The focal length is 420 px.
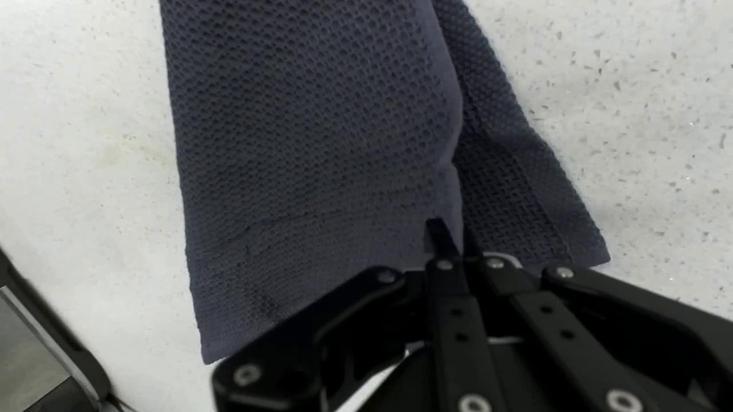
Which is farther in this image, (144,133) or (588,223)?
(144,133)

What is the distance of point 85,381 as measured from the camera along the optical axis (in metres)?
0.510

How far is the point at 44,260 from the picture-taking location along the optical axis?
0.449 meters

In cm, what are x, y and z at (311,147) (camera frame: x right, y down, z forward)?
(-3.2, -3.0, 23.2)

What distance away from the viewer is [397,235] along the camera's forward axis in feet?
0.758

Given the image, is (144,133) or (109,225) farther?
(109,225)

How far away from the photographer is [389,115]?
202mm

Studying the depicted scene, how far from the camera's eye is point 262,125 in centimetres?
23.4

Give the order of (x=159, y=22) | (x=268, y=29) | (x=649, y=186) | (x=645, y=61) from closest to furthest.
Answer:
(x=645, y=61), (x=649, y=186), (x=268, y=29), (x=159, y=22)

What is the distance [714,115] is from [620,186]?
43 millimetres

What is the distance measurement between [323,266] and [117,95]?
18.3cm

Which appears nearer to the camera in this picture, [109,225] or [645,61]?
[645,61]

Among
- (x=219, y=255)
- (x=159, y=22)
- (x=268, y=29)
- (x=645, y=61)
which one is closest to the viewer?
(x=645, y=61)

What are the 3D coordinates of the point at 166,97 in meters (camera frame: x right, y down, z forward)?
(-0.131, -0.067, 0.268)

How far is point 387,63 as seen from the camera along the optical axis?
19.2 centimetres

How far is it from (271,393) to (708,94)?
18.6 centimetres

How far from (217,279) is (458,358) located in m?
0.255

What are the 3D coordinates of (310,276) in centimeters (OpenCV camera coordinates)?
(-4.0, 5.1, 28.1)

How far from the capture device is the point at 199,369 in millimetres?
434

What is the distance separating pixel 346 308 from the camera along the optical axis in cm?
10.6

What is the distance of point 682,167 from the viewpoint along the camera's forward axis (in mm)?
176

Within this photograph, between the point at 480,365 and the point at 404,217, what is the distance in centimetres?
14.8

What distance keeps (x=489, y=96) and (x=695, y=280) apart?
131mm
